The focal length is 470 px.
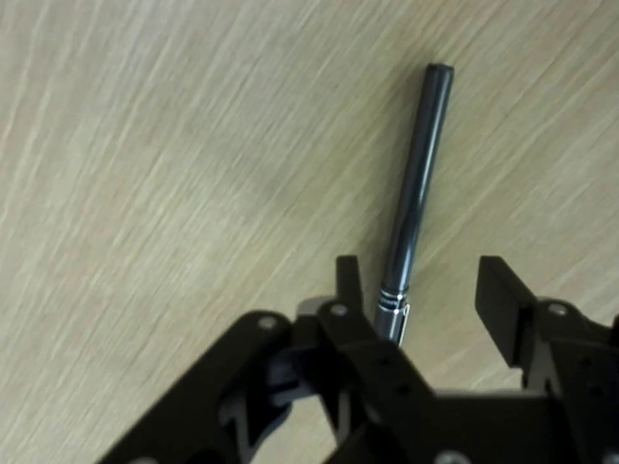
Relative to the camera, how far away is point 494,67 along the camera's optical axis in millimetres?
148

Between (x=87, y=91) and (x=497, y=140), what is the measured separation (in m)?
0.143

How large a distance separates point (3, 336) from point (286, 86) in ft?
0.580

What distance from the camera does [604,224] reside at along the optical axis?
0.164 meters

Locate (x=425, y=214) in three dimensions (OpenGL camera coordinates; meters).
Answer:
(0.043, 0.006, -0.171)

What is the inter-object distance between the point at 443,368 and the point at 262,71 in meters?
0.139

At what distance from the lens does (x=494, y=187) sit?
16.4 cm

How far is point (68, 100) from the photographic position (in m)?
0.173

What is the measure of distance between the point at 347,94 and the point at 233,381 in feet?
0.333

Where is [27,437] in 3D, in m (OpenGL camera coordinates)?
(-0.145, -0.107, -0.252)

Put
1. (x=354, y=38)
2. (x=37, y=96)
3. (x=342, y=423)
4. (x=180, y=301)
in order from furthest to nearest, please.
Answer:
(x=180, y=301), (x=37, y=96), (x=354, y=38), (x=342, y=423)

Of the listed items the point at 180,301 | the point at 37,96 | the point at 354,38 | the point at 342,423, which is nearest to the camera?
the point at 342,423

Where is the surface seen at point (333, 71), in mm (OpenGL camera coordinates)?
(8, 53, -156)

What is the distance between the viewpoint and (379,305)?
18.2 cm

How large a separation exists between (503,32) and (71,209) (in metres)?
0.169

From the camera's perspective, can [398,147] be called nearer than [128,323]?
Yes

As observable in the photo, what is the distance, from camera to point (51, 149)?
182mm

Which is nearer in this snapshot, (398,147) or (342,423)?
(342,423)

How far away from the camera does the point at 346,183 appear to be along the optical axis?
17.1cm

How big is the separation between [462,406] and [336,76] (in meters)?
0.110

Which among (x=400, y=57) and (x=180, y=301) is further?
(x=180, y=301)

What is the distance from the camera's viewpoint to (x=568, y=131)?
153 millimetres

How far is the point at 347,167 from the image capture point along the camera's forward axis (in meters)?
0.168
